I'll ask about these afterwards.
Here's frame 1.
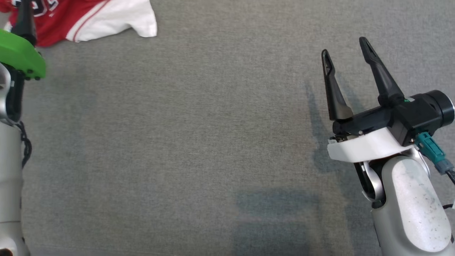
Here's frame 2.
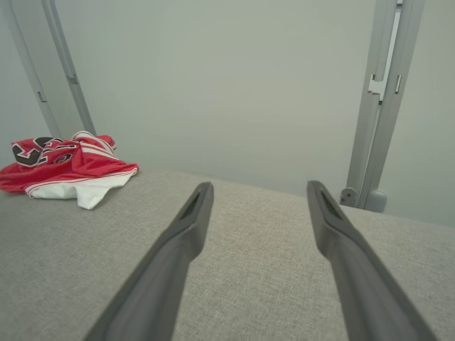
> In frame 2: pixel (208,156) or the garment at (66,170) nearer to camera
the garment at (66,170)
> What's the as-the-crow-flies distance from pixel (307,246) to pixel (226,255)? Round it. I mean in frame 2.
0.08 m
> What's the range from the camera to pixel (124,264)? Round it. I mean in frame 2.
0.23 m
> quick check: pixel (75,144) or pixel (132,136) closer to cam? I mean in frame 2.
pixel (75,144)
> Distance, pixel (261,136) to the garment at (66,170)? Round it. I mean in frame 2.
0.43 m
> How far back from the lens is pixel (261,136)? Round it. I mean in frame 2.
0.62 m
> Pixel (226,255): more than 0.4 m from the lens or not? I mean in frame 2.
no
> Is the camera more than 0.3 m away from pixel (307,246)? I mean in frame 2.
no
